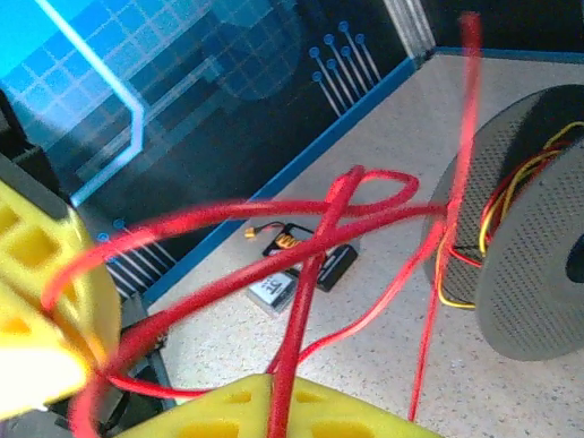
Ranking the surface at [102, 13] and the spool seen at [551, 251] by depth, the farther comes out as the surface at [102, 13].
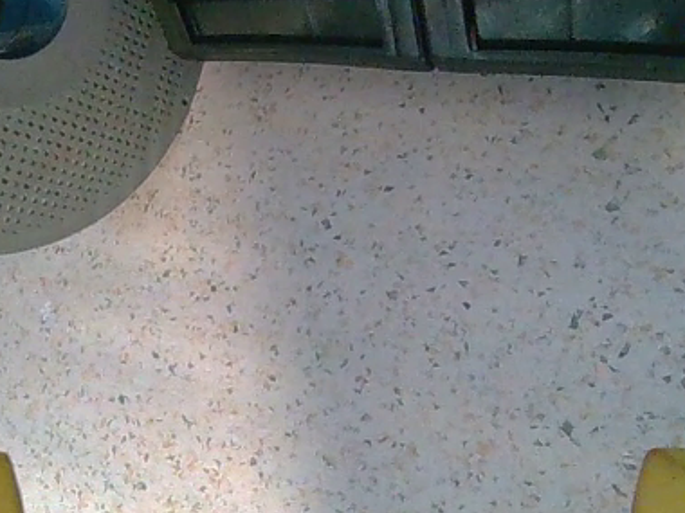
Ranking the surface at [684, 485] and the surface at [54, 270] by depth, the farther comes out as the surface at [54, 270].
